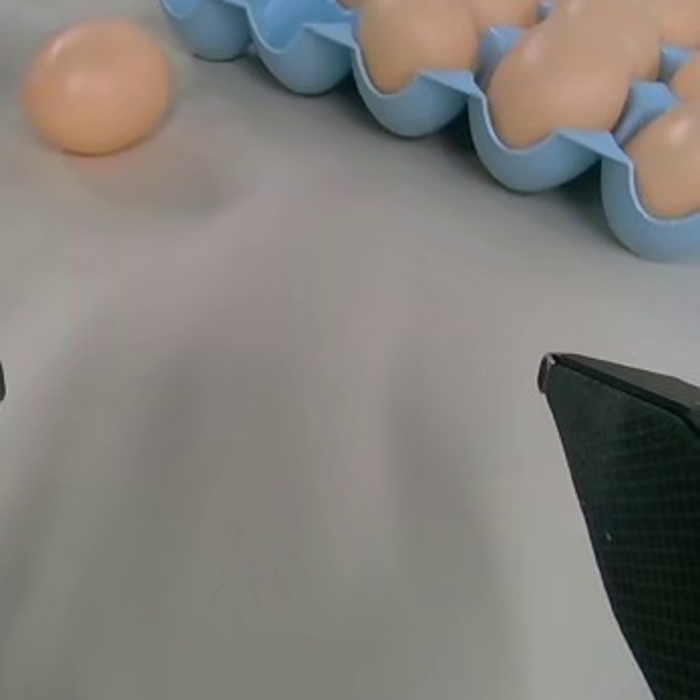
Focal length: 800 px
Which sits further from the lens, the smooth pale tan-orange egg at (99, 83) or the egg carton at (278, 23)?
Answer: egg carton
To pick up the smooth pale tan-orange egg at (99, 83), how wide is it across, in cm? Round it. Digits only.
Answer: 5
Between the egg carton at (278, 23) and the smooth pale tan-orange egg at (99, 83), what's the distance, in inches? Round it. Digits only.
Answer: 4
